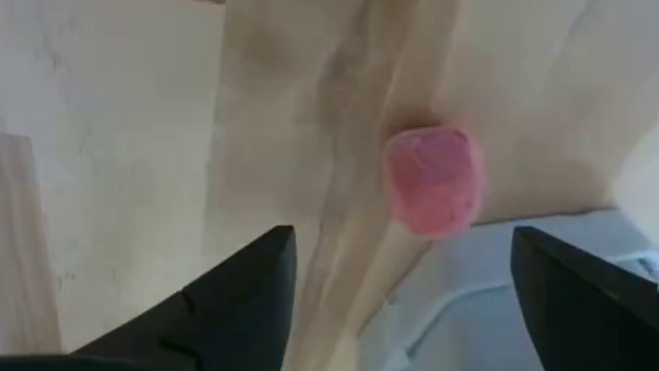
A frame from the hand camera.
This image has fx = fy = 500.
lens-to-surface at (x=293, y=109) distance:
13.6 centimeters
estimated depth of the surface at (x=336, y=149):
14.6 centimeters
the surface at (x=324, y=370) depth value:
22.4 centimeters
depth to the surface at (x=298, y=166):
14.9 centimeters
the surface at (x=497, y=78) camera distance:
13.3 centimeters
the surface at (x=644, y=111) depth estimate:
14.3 centimeters
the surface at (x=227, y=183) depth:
15.1 centimeters
